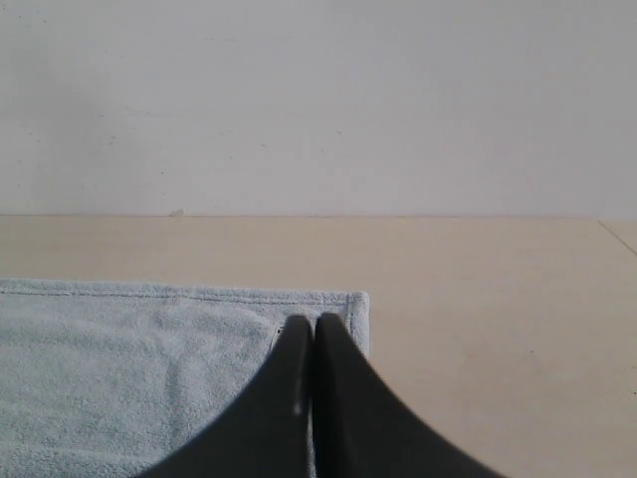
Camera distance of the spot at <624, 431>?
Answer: About 35.5 cm.
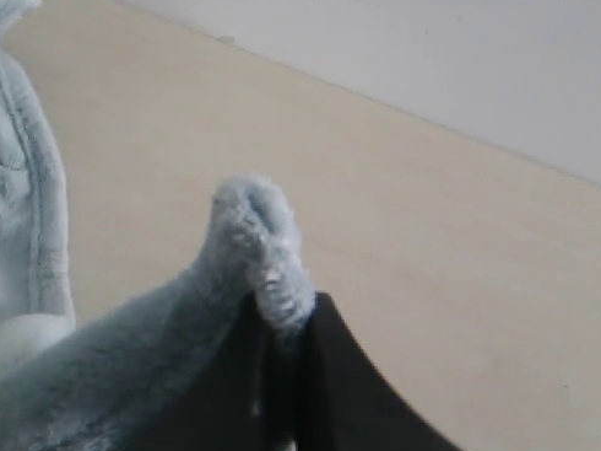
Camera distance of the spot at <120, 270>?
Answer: About 44.8 cm.
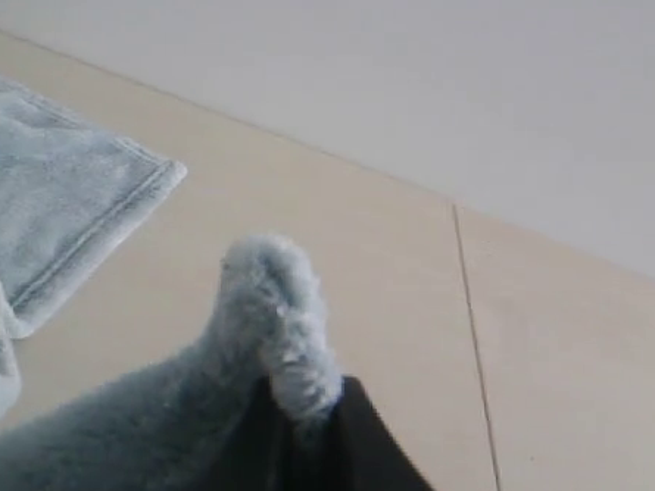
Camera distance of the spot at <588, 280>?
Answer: About 82.8 cm.
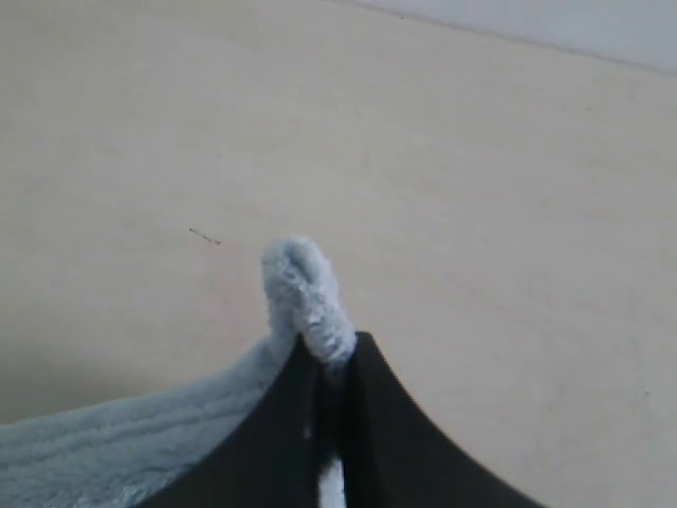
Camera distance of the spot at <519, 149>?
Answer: About 40.1 cm.
